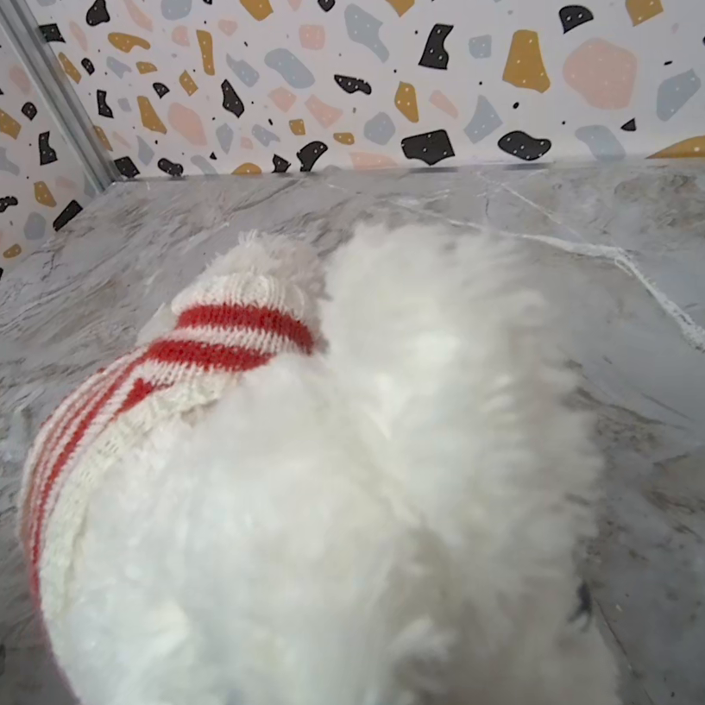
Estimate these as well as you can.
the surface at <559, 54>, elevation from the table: 0.08 m
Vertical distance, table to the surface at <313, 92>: 0.07 m
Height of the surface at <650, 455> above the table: 0.00 m
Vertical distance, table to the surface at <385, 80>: 0.07 m
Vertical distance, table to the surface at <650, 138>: 0.00 m
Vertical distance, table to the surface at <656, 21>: 0.09 m
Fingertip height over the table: 0.19 m
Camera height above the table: 0.28 m
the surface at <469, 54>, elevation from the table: 0.09 m
